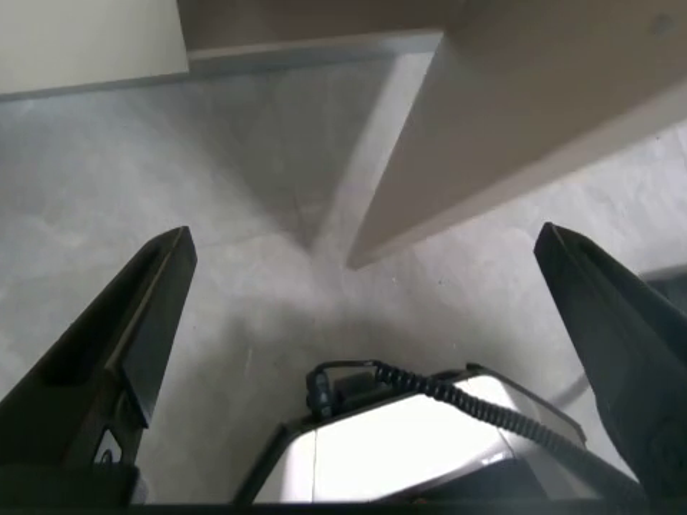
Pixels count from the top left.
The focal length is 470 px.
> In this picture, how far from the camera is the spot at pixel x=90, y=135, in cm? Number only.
67.3
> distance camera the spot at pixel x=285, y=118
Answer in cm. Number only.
74.9
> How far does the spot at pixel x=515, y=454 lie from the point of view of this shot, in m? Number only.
0.524
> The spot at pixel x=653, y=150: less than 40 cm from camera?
no
